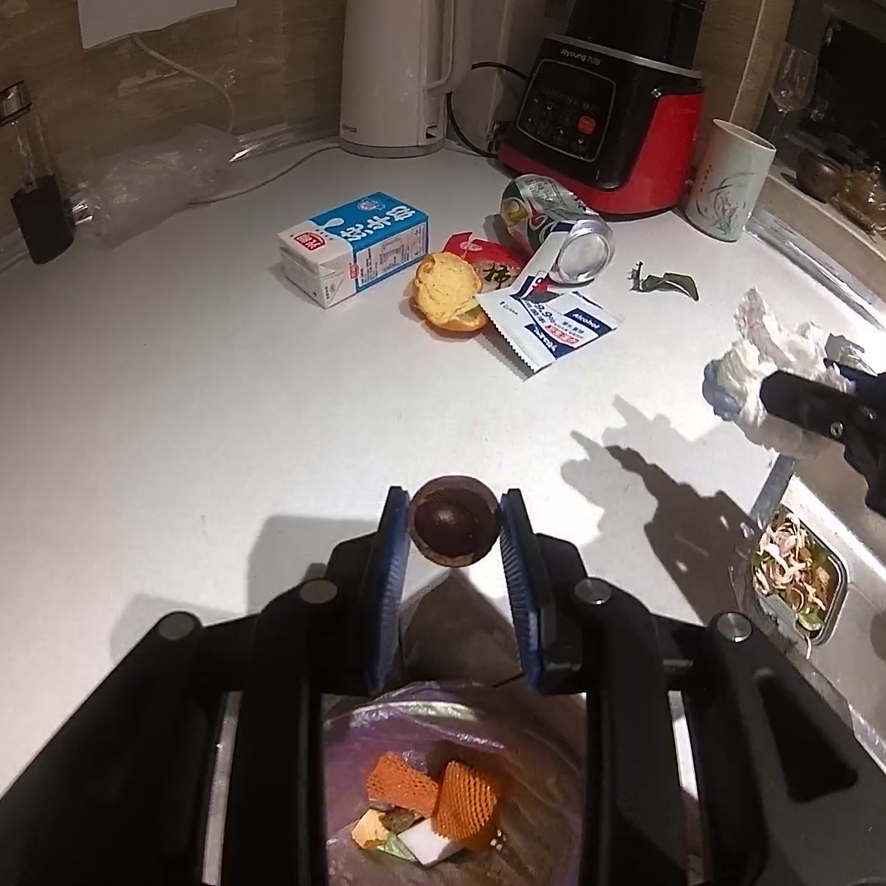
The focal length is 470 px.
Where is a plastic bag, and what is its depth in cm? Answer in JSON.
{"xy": [150, 175], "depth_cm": 36.6}
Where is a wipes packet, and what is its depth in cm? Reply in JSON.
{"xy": [555, 326], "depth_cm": 33.6}
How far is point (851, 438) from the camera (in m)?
0.12
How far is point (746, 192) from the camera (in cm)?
43.1
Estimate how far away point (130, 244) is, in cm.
39.0
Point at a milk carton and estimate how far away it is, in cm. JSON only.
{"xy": [354, 247], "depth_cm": 32.0}
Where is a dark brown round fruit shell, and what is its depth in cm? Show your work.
Pixel: (454, 519)
Edges: (454, 475), (454, 568)
Apparent span = 568 − 475 = 93 px
Real span ≈ 2.5 cm
Depth = focal length × real span / apparent span = 470 × 2.5 / 93 = 12.6 cm
